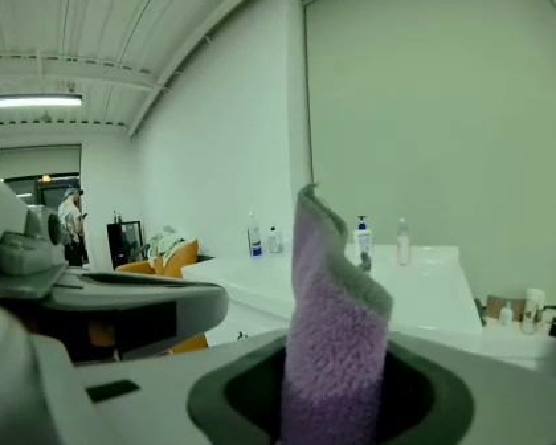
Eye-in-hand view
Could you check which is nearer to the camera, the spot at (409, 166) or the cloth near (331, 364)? The cloth near (331, 364)
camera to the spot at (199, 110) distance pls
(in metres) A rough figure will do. 1.64 metres
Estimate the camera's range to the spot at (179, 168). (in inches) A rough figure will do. 77 inches
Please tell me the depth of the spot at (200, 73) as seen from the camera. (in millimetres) 1644 millimetres
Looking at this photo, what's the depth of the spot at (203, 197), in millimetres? 1647 millimetres
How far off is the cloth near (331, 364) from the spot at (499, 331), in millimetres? 1002 millimetres
